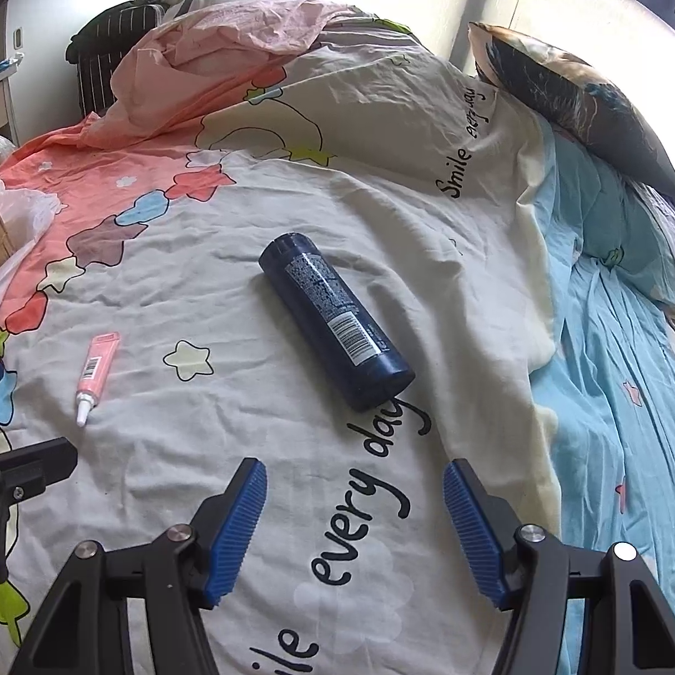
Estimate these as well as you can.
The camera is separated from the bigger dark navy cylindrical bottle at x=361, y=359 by 6.9 in.
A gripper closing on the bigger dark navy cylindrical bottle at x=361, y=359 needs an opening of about 1.5 in.
